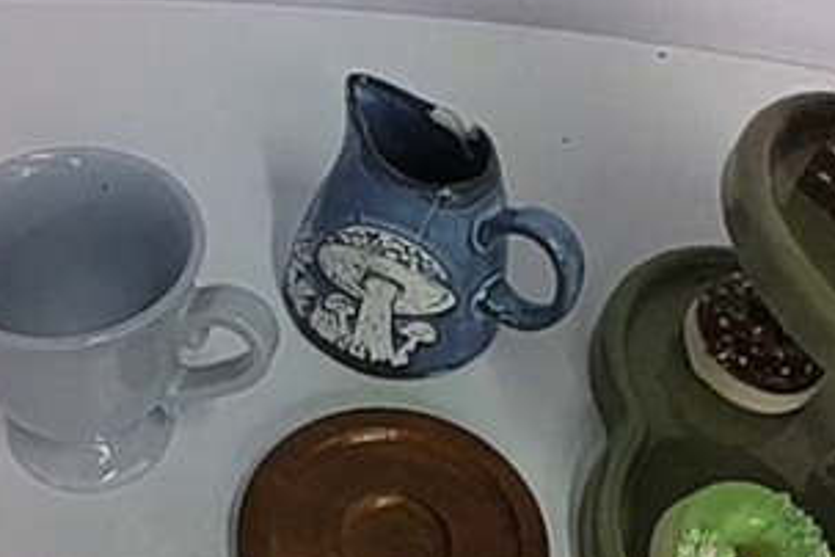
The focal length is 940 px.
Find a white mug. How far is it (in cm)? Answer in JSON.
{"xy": [70, 310], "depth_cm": 31.2}
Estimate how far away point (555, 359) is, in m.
0.41
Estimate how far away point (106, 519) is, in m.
0.31
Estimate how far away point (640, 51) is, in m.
0.61
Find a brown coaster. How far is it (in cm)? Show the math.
Pixel: (389, 547)
Opposite edges: (235, 551), (547, 551)
Apparent size = 547 - 235 = 312 px
True size ≈ 10.9 cm
Distance = focal length × true size / apparent size = 940 × 10.9 / 312 = 32.8 cm
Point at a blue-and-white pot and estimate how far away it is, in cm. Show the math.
Pixel: (414, 238)
Opposite edges: (399, 380), (482, 128)
Apparent size = √((482 - 399)² + (380 - 128)²) = 265 px
True size ≈ 10.4 cm
Distance = focal length × true size / apparent size = 940 × 10.4 / 265 = 36.9 cm
